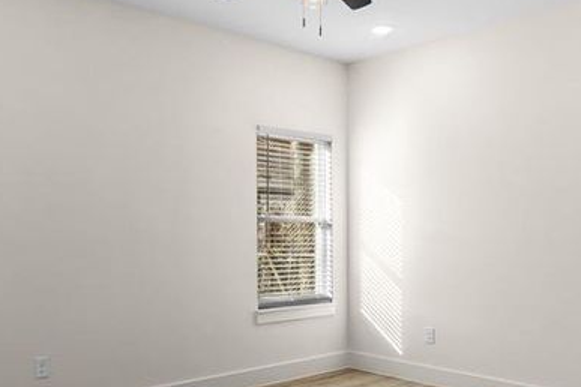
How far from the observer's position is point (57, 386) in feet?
12.5

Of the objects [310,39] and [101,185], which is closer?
[101,185]

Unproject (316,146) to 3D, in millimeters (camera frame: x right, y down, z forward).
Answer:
(206, -405, 5723)

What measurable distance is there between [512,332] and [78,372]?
3021 millimetres

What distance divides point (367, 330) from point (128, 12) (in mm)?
3265

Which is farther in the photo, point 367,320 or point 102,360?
point 367,320

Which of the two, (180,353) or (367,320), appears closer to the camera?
(180,353)

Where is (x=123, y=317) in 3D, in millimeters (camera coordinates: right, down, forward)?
(-1114, 827, 4176)

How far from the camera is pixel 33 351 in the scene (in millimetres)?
3717

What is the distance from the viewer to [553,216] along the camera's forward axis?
457cm

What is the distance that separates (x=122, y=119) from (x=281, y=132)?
150 centimetres

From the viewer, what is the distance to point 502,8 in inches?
181

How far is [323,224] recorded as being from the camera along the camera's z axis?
225 inches

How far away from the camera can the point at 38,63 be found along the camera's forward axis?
3.86 m

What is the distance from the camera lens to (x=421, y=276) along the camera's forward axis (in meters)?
5.28

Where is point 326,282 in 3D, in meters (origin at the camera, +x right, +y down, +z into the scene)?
(0.30, 0.80, 5.73)

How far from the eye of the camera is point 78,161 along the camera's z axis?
4.01 meters

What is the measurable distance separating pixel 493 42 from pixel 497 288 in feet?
5.91

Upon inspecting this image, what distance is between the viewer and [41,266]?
12.4 ft

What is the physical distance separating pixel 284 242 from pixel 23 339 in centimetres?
235

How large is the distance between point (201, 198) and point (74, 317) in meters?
1.29
